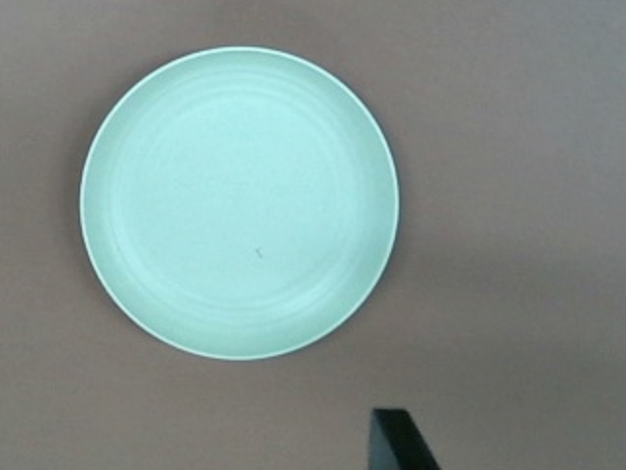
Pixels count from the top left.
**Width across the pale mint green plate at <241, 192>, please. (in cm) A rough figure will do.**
23cm

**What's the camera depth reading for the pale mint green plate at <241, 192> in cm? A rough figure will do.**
55cm

